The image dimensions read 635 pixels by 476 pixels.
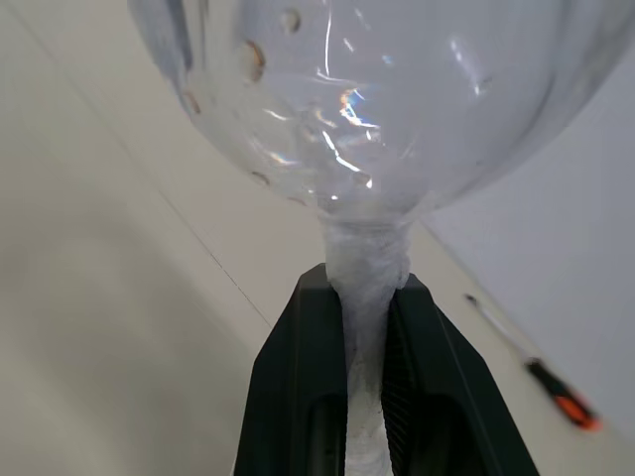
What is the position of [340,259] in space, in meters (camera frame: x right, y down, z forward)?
(0.005, 0.005, 0.073)

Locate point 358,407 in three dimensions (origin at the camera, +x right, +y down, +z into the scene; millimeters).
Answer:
(10, 36, 80)

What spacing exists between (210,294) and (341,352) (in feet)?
0.543

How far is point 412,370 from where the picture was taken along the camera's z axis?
6.2 cm

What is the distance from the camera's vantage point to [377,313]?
0.074 meters

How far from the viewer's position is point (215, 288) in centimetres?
22.0

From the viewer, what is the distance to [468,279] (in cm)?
53.1

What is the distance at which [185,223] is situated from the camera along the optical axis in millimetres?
231

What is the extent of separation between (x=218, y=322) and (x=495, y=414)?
16.6 cm

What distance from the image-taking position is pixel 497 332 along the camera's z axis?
0.482 metres

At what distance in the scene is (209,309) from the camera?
0.682 ft

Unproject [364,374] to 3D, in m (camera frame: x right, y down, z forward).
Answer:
(0.010, 0.028, 0.077)

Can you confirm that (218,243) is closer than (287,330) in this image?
No

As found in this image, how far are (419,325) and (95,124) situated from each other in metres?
0.241

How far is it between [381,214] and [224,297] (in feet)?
0.553

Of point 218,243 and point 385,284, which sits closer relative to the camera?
point 385,284

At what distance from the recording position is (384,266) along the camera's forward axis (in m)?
0.072

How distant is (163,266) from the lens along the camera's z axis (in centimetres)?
20.7

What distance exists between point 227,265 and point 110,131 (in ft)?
0.365

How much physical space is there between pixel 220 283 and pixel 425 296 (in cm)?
16.8
